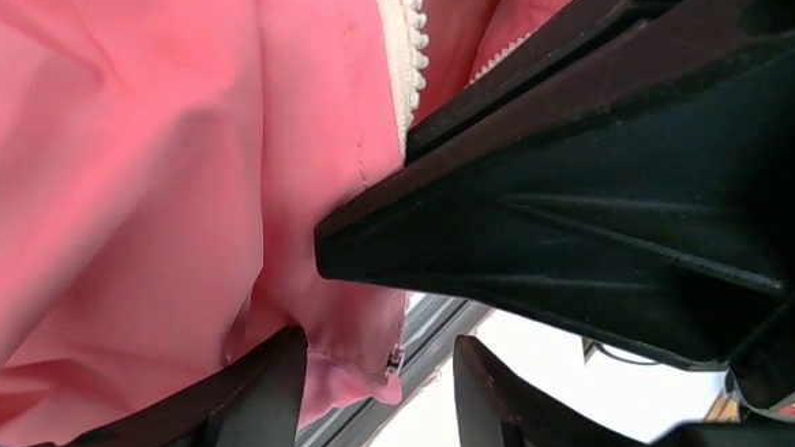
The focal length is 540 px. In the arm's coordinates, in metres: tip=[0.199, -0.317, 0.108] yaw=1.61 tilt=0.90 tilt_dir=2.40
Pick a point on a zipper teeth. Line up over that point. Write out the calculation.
Zipper teeth: at (415, 8)
Going straight down, the gripper lands at: (376, 342)
Offset right in the picture ≈ -0.015 m, after correcting for the viewing angle (in raw pixels, the point is right of the landing spot)
Offset up in the picture ≈ 0.079 m
Picture right, in the arm's axes = (cos(yaw), sin(yaw)) = (cos(1.61), sin(1.61)) = (-0.039, 0.999)
Picture up, in the arm's axes = (-sin(yaw), cos(yaw)) = (-0.999, -0.039)
Move = offset right × picture right + offset up × picture up = -0.015 × (-0.039, 0.999) + 0.079 × (-0.999, -0.039) = (-0.078, -0.018) m
New position = tip + move = (0.199, -0.317) + (-0.078, -0.018) = (0.121, -0.335) m
Length of the move = √((-0.078)² + (-0.018)²) = 0.080 m
Lined up before moving (within 0.02 m)? 0.080 ≥ 0.02, so no
